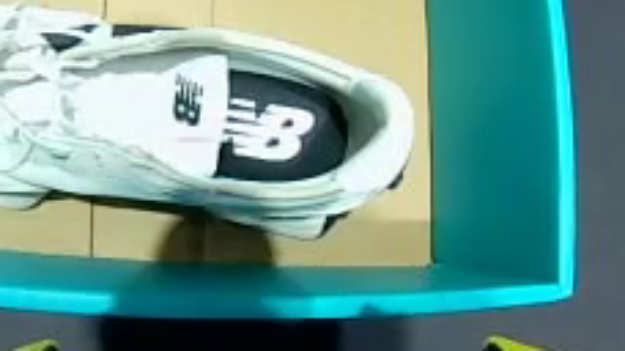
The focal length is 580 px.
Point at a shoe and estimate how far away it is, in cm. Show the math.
Location: (6, 102)
Edge pixels: (121, 200), (148, 29)
Apparent size = sqrt((148 - 121)^2 + (200 - 29)^2) = 173 px
Real size ≈ 7.5 cm
Depth = focal length * real size / apparent size = 580 * 7.5 / 173 = 25.1 cm
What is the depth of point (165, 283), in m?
0.235
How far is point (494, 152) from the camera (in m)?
0.293
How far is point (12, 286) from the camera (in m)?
0.191
